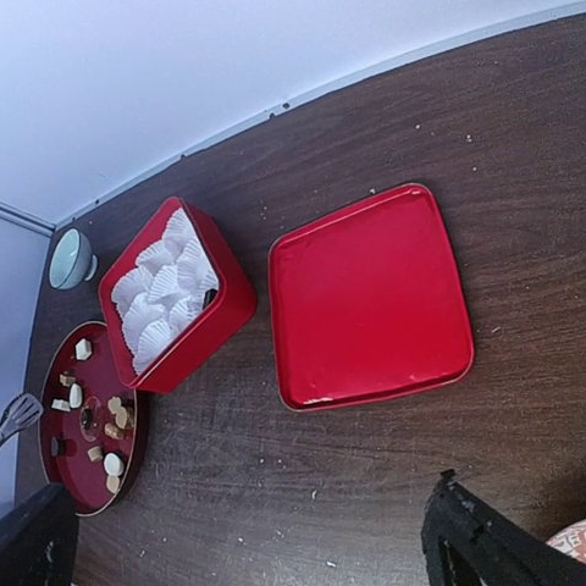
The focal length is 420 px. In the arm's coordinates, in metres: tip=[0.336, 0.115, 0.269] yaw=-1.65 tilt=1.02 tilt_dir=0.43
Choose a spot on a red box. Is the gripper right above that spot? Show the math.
Red box: at (232, 308)
Spot straight below the gripper: (454, 464)
Offset right in the image ≈ -0.192 m
Offset up in the image ≈ 0.171 m
Image right, in the arm's axes = (cos(yaw), sin(yaw)) = (cos(-1.65), sin(-1.65)) = (-0.079, -0.997)
Image up, in the arm's axes = (-sin(yaw), cos(yaw)) = (0.997, -0.079)
Move = offset right * image right + offset up * image up = -0.192 * (-0.079, -0.997) + 0.171 * (0.997, -0.079) = (0.186, 0.178) m
Target = tip + move = (0.336, 0.115) + (0.186, 0.178) = (0.522, 0.293) m
Distance to move = sqrt(0.186^2 + 0.178^2) = 0.257 m
Lined up (within 0.02 m)? 0.257 >= 0.02, so no
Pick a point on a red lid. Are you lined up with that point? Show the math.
Red lid: at (371, 324)
Spot straight below the gripper: (454, 464)
Offset right in the image ≈ -0.058 m
Offset up in the image ≈ 0.131 m
Image right, in the arm's axes = (cos(yaw), sin(yaw)) = (cos(-1.65), sin(-1.65)) = (-0.079, -0.997)
Image up, in the arm's axes = (-sin(yaw), cos(yaw)) = (0.997, -0.079)
Move = offset right * image right + offset up * image up = -0.058 * (-0.079, -0.997) + 0.131 * (0.997, -0.079) = (0.135, 0.047) m
Target = tip + move = (0.336, 0.115) + (0.135, 0.047) = (0.471, 0.162) m
Distance to move = sqrt(0.135^2 + 0.047^2) = 0.143 m
Lined up (within 0.02 m)? 0.143 >= 0.02, so no
